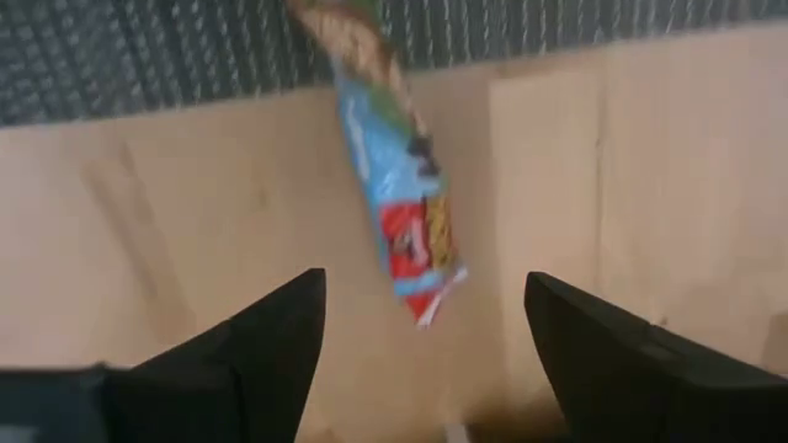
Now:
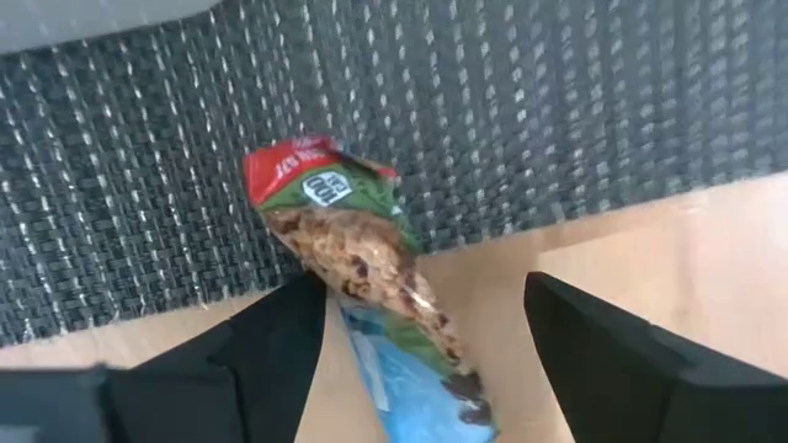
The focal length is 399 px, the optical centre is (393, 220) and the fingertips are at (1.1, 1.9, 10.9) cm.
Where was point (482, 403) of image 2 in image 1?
[432, 160]
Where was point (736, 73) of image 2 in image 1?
out of view
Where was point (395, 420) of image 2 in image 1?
[374, 184]
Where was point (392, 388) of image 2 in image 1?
[372, 157]
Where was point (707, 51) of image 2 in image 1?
out of view
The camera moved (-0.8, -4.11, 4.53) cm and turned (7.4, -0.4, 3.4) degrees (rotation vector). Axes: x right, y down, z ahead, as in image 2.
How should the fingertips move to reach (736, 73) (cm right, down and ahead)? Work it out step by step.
In image 1: out of view, so can't triangulate
Depth ≈ 10.9 cm
Right of the camera ≈ 9.5 cm
Down from the camera ≈ -4.1 cm
Offset = (right, down, depth) - fingertips = (9.5, -4.1, 10.9) - (1.1, 1.9, 10.9) = (8.4, -6.0, 0.0) cm
Between the fingers? no
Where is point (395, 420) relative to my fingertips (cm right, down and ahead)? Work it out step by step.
In image 1: (374, 184)
Lens distortion: small
With the camera's turn undone = (374, 184) rotated by (-7.4, 0.4, -3.4) degrees = (376, 237)
Parallax in y = 237 - 420 = -183 px
Pixels from centre = 237 - 220 = 17 px
Depth = (focal length × move down - pixels from centre × move ahead) / parallax = (399 × (-4.11) - 17 × 4.53) / (-183) = (-1639.89 - 77.01) / (-183) = -1716.9 / (-183) = 9.4 cm
Right of the camera = (x - centre x) × depth / focal length = (395 - 393) × 9.4 / 399 = 0.0 cm
Down from the camera = (y - centre y) × depth / focal length = (420 - 220) × 9.4 / 399 = 4.7 cm
Offset = (right, down, depth) - fingertips = (0.0, 4.7, 9.4) - (1.1, 1.9, 10.9) = (-1.1, 2.8, -1.5) cm
Between the fingers? no
